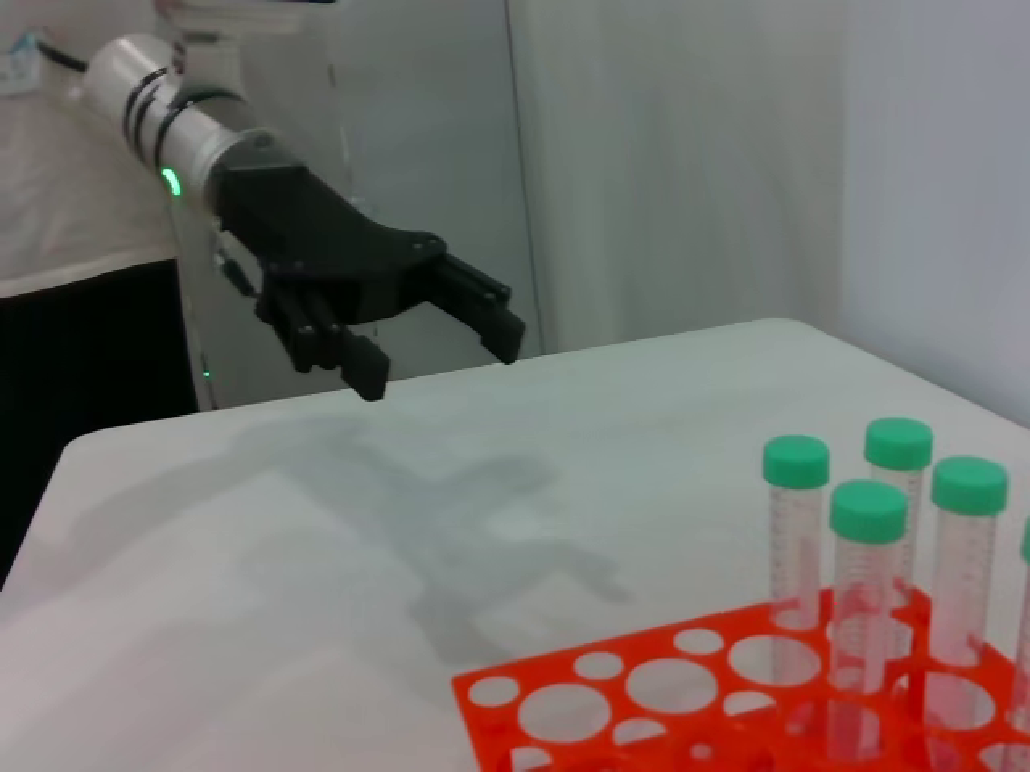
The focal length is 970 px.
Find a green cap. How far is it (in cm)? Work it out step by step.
Location: (871, 510)
Endpoints: (832, 513), (906, 513)
Apparent size = 906 - 832 = 74 px
Physical size ≈ 2.0 cm
Distance from the camera = focal length * physical size / apparent size = 970 * 2.0 / 74 = 26.2 cm
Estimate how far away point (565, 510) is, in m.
0.56
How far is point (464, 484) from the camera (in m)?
0.60
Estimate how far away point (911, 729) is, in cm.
28.0
